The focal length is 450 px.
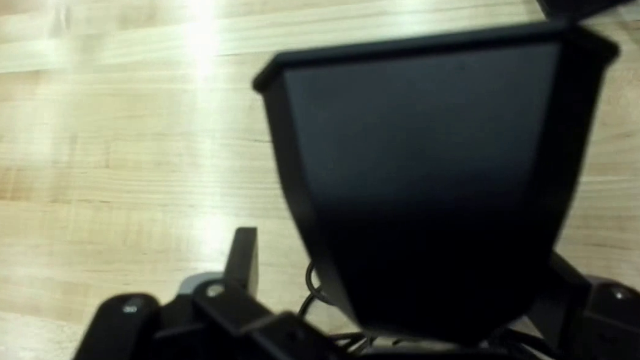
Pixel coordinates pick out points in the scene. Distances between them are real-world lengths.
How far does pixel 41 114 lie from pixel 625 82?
0.38 metres

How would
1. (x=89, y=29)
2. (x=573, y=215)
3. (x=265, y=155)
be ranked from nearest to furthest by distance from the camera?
(x=573, y=215) < (x=265, y=155) < (x=89, y=29)

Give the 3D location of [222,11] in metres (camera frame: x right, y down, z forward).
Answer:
(-0.069, -0.119, 0.320)

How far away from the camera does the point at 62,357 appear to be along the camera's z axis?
0.936ft

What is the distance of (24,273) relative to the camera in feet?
1.03

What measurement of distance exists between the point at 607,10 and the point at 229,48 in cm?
22.1

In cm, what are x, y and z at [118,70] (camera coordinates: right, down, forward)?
(-15.0, -8.1, 33.0)

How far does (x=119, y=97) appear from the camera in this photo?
0.33m

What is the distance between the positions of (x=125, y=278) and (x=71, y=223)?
0.213ft

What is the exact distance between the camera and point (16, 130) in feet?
1.13

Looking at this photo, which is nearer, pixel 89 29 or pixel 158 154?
pixel 158 154

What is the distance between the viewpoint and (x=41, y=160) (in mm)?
329

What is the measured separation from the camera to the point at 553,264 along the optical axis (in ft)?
0.43

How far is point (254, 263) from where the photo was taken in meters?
0.13

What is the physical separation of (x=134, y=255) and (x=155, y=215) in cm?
3.0

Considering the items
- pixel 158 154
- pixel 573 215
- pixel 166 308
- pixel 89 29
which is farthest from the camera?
pixel 89 29

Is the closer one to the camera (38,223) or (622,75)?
(622,75)

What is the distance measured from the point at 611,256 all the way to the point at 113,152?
311 millimetres

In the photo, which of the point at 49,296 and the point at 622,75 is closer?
the point at 622,75

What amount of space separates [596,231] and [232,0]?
266 mm

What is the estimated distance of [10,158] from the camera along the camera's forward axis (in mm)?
338

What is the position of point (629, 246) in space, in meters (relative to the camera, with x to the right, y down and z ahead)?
(0.146, 0.032, 0.218)

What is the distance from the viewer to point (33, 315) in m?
0.30
